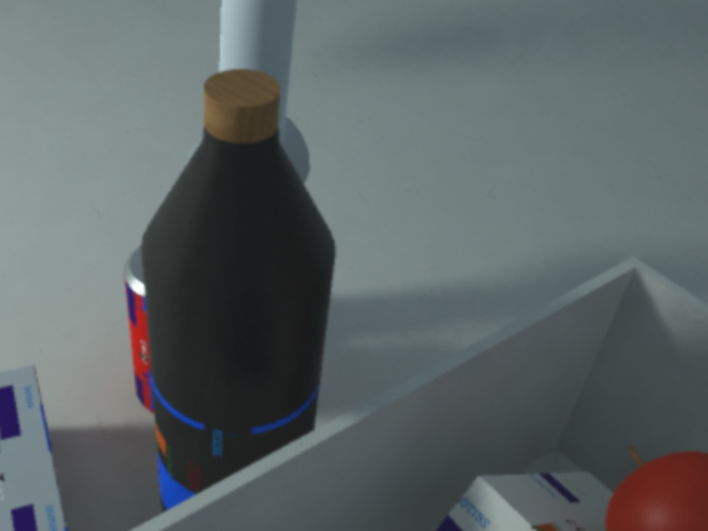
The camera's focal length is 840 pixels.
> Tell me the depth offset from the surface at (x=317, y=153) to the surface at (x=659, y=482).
-48.6 cm
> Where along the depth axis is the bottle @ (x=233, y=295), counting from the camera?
34.2 cm
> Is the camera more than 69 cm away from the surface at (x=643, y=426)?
no
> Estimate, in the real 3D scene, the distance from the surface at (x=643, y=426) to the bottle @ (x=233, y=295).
31.0 cm
